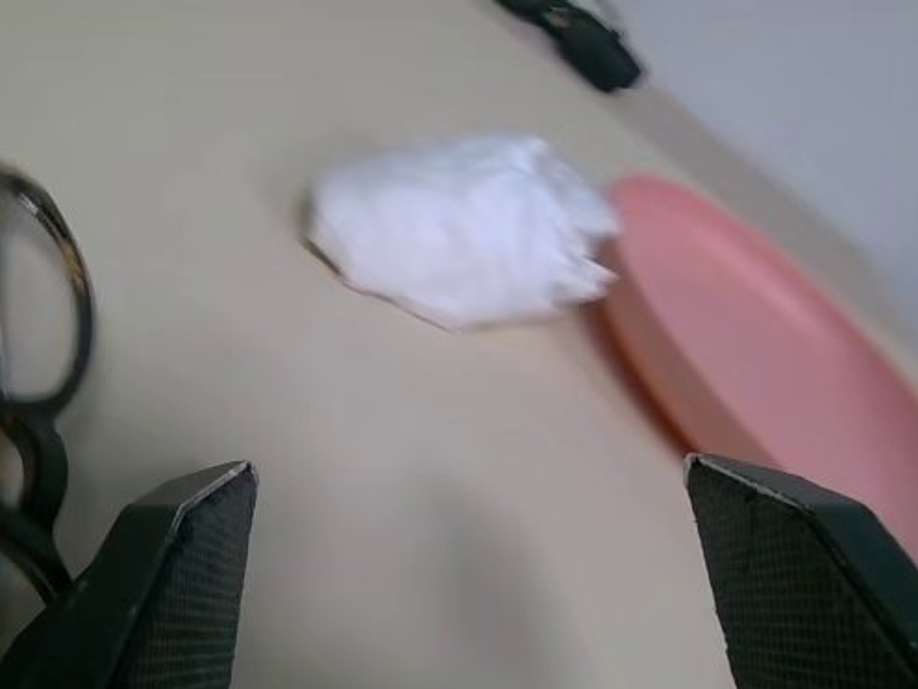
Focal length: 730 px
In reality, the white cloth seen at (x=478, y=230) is 2.0 inches wide.
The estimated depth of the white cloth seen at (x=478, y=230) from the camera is 7.9 inches.
